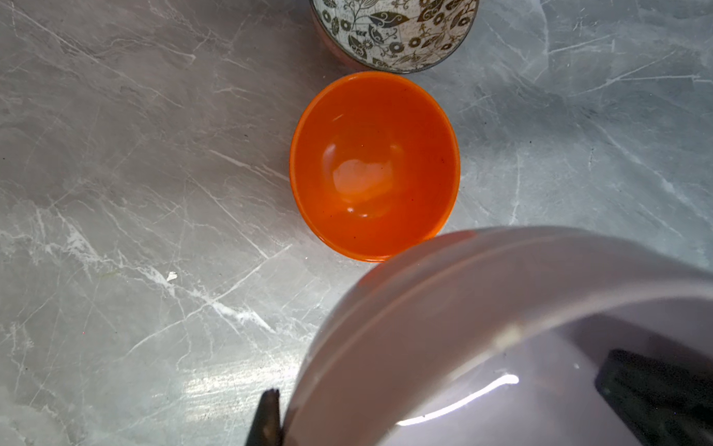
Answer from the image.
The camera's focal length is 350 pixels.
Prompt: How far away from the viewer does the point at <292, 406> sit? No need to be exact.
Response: about 8 centimetres

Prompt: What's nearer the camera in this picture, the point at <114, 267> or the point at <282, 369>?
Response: the point at <114, 267>

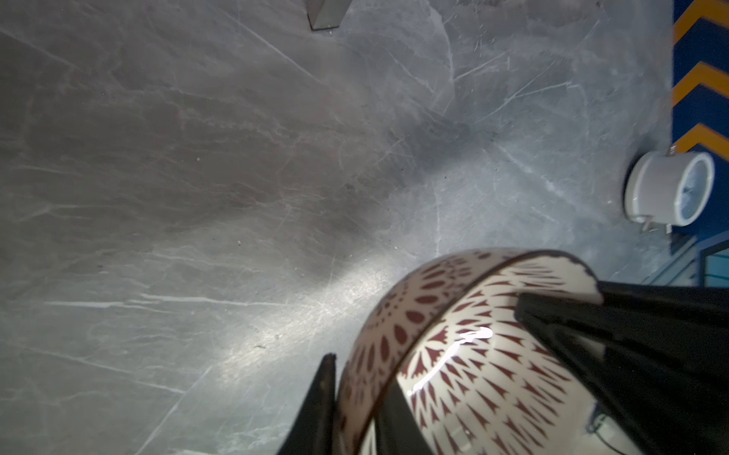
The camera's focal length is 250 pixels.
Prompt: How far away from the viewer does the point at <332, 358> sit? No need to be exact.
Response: about 9 centimetres

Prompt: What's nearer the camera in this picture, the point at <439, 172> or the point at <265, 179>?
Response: the point at <265, 179>

